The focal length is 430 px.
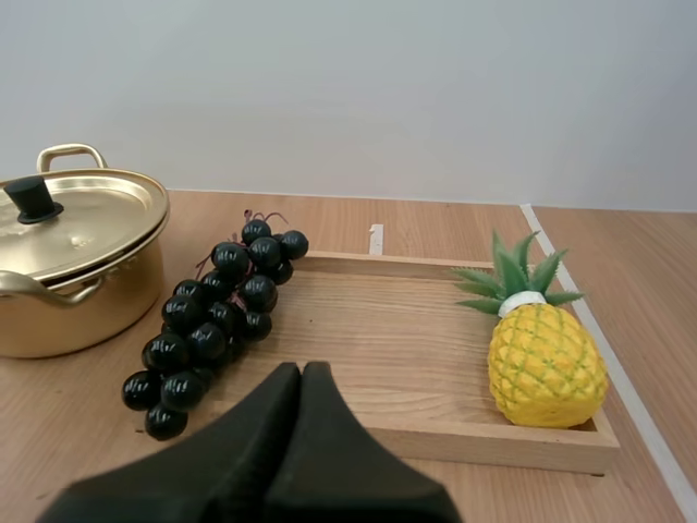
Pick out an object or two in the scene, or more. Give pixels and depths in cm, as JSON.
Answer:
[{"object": "small yellow pineapple", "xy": [541, 349], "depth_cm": 21.1}, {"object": "pot", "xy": [65, 263], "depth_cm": 25.7}, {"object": "wooden tray", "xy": [436, 361], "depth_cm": 27.8}, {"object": "grapes", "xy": [219, 316], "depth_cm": 25.0}]

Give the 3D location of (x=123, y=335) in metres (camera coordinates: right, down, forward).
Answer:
(-0.166, 0.051, 0.306)

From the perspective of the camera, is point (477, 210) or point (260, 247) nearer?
point (260, 247)

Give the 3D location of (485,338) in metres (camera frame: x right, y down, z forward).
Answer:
(0.093, 0.051, 0.295)

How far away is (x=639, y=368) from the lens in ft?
0.93

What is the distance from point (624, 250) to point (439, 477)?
0.30 m

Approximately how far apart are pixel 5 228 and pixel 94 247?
2.57 inches

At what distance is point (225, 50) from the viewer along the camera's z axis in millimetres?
404

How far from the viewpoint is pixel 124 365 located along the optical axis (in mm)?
283

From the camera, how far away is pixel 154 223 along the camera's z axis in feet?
0.95

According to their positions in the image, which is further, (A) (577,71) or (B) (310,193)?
(B) (310,193)

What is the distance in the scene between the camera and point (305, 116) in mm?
435

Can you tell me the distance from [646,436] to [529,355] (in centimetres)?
10.1

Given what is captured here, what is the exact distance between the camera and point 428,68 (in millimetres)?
398

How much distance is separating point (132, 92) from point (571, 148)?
456 millimetres

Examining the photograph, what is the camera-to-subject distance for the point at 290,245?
0.29 meters

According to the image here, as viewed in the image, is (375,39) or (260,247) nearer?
(260,247)

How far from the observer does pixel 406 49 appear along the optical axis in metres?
0.39
